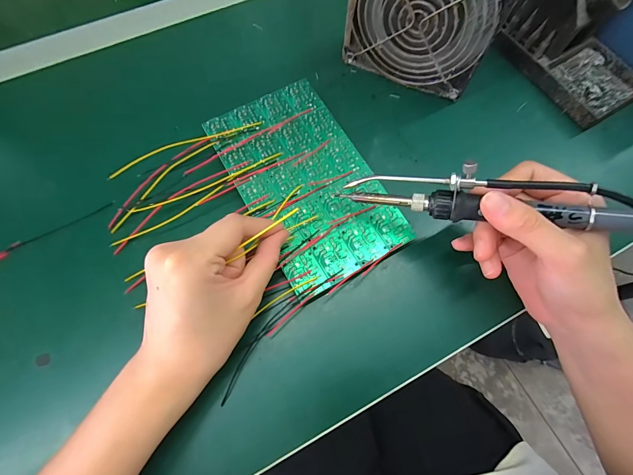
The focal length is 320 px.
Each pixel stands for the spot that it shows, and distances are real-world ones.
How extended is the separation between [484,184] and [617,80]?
0.826ft

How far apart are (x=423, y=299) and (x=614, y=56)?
1.010 feet

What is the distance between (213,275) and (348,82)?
234mm

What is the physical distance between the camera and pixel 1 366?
224 mm

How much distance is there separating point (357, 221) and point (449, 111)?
14.9cm

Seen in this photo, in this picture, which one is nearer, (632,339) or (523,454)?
(632,339)

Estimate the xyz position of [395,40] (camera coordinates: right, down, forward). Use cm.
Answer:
(6.8, -17.0, 27.8)

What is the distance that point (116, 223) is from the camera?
0.838 ft

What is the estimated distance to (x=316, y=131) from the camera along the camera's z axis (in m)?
0.275

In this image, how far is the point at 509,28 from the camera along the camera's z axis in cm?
31.4

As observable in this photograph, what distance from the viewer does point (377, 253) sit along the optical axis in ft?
0.793

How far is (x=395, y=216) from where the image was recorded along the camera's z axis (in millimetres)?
252

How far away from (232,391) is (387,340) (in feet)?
0.379

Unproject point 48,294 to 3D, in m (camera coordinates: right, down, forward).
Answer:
(-0.203, 0.043, 0.244)

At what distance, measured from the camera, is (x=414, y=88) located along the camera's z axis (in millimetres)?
309

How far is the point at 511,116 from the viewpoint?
0.992 feet

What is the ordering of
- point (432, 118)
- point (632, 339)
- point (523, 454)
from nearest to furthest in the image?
point (632, 339), point (432, 118), point (523, 454)

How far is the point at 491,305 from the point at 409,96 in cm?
20.2

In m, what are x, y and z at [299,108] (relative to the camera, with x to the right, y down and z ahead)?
(-0.015, -0.112, 0.282)

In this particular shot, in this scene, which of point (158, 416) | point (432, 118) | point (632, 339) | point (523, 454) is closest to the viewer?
point (158, 416)

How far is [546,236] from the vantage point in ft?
0.594

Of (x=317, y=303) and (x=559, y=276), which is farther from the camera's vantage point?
(x=317, y=303)

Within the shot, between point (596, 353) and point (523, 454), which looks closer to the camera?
point (596, 353)
